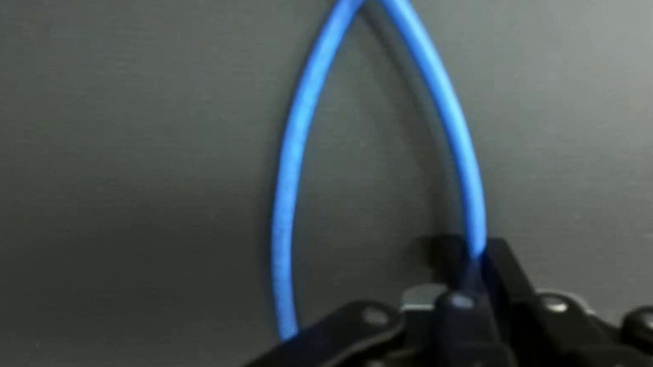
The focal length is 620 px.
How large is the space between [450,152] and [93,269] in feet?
0.341

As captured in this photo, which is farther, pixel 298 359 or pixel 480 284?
pixel 480 284

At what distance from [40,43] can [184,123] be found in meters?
0.040

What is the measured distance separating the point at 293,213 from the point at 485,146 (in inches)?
2.21

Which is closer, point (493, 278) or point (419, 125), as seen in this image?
point (493, 278)

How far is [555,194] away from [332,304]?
2.81 inches

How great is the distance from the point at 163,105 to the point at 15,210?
50 millimetres

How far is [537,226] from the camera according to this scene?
0.572ft

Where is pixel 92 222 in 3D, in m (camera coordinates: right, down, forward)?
(-0.064, 0.011, 0.172)

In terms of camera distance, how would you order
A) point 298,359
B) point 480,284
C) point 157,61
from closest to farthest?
point 298,359 < point 480,284 < point 157,61

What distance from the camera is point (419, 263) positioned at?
0.578 ft

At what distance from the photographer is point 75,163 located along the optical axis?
6.64 inches

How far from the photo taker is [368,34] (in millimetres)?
161

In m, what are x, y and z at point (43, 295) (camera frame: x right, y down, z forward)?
(-0.079, 0.032, 0.177)

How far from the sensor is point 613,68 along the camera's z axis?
0.164 meters

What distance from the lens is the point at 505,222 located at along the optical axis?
0.174m

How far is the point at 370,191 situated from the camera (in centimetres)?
17.1

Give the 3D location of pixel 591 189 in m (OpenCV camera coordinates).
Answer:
(0.075, 0.002, 0.172)

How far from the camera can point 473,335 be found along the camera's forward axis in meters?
0.113

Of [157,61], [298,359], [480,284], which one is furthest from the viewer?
[157,61]

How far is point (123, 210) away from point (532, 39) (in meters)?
0.119

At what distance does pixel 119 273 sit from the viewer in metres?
0.176

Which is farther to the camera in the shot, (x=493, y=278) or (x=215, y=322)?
(x=215, y=322)
